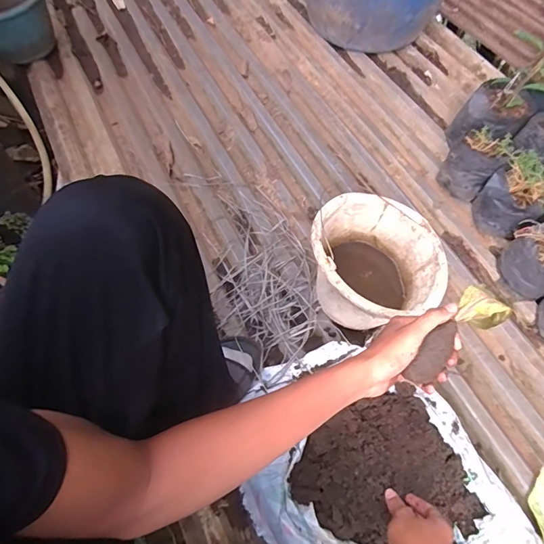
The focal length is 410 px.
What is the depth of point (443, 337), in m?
0.45
